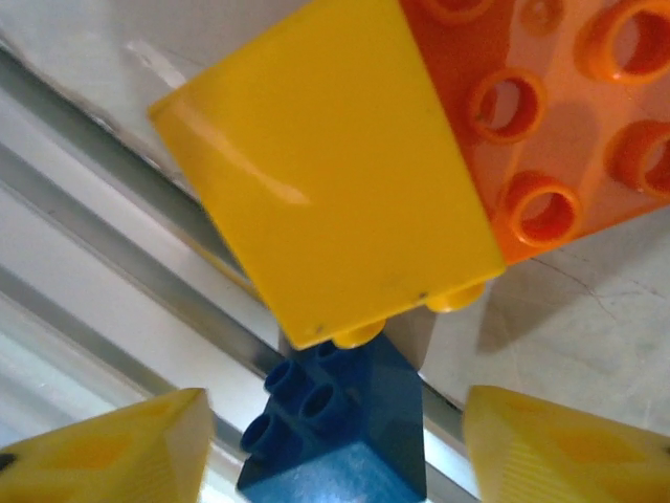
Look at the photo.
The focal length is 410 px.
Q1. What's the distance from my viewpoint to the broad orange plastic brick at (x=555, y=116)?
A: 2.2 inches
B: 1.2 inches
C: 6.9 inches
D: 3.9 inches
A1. A: 2.2 inches

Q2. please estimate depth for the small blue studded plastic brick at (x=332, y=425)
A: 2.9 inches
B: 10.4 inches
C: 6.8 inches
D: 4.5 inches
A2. A: 2.9 inches

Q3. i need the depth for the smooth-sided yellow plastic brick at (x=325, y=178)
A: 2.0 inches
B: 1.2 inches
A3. A: 2.0 inches

